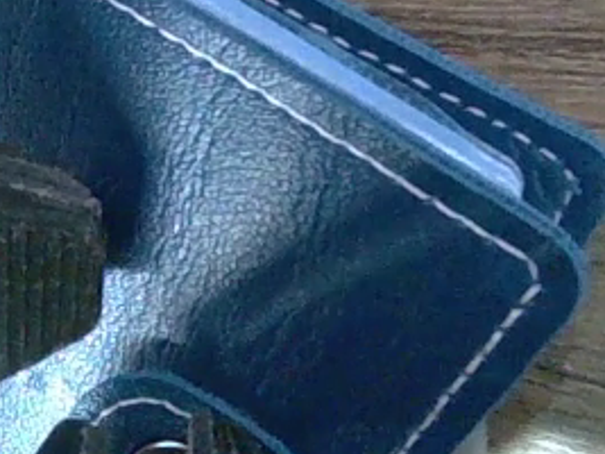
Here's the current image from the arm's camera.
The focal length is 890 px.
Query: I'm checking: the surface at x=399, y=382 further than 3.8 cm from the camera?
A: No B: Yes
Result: B: Yes
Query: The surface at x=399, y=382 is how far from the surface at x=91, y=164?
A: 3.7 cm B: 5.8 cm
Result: A: 3.7 cm
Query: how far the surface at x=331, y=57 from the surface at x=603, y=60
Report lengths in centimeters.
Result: 2.4 cm
